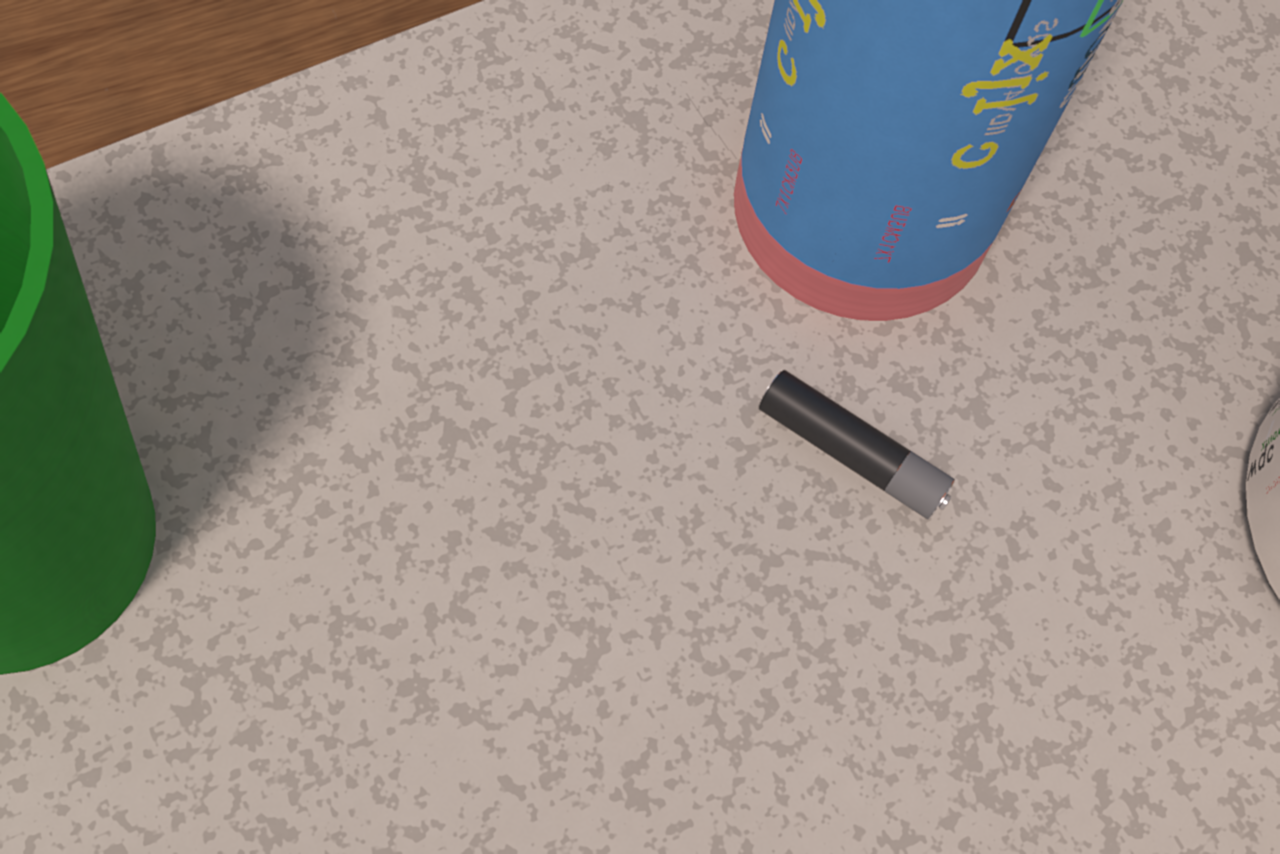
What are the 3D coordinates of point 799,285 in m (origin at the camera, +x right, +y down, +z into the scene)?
(0.036, -0.032, 0.332)

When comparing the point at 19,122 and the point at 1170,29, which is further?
the point at 1170,29

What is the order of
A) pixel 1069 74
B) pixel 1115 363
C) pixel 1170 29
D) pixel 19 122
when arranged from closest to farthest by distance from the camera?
pixel 19 122, pixel 1069 74, pixel 1115 363, pixel 1170 29

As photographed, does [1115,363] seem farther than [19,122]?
Yes

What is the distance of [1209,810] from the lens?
295 millimetres

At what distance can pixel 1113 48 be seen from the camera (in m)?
0.374

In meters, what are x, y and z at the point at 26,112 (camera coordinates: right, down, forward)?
(-0.523, -0.268, 1.255)

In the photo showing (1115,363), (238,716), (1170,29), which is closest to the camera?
(238,716)

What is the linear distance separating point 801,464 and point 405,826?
112 mm

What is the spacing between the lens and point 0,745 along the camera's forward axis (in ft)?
0.934

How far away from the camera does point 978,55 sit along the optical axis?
25.0 cm

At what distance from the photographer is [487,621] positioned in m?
0.301

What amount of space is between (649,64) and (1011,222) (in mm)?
96

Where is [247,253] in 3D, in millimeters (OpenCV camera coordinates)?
(-89, -39, 333)

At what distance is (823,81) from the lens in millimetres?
274

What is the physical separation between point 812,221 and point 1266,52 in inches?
5.93

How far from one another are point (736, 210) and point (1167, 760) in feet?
0.499

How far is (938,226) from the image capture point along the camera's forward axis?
301 millimetres

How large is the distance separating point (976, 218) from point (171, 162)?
0.183 meters

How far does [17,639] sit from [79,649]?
25mm

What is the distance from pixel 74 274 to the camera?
0.220 meters

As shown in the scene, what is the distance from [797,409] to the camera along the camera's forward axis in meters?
0.315

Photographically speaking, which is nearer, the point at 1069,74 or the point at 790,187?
the point at 1069,74
